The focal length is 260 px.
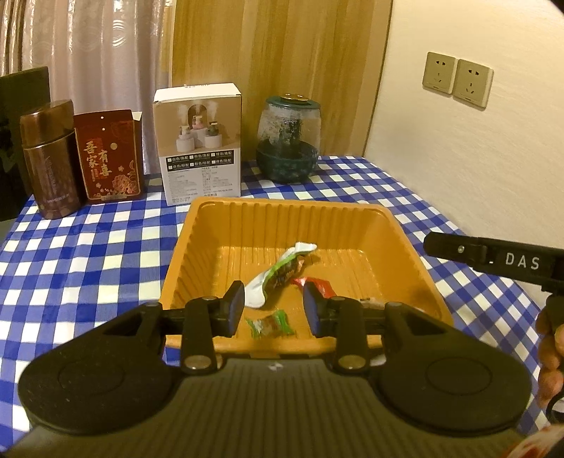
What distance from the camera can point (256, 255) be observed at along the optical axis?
352 millimetres

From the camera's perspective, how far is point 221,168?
424 mm

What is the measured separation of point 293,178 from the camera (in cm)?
51.3

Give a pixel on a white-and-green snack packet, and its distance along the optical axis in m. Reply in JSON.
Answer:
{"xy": [279, 273], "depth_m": 0.290}

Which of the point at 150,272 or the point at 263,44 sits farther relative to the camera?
the point at 263,44

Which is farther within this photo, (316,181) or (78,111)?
(78,111)

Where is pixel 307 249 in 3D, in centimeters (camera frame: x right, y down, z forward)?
(4.1, 3.3, 32.9)

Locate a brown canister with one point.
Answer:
(48, 162)

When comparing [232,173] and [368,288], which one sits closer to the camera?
[368,288]

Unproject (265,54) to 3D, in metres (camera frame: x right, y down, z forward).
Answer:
(-0.020, -0.341, 0.456)

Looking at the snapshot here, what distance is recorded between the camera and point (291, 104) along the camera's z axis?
17.27 inches

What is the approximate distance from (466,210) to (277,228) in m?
0.401

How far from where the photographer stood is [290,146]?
0.467 meters

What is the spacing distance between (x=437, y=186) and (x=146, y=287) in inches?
22.88

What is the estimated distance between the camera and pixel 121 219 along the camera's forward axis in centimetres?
37.9

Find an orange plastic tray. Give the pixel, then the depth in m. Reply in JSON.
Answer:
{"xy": [268, 215], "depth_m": 0.347}

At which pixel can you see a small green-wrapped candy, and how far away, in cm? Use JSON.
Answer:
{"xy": [270, 322], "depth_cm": 25.6}

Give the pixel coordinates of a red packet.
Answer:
(319, 283)

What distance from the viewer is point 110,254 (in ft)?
1.029

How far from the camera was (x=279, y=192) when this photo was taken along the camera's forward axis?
493 mm

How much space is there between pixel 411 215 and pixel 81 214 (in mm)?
624

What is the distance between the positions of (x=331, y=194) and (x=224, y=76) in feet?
1.038

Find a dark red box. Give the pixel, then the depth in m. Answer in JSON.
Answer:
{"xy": [109, 155], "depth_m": 0.362}
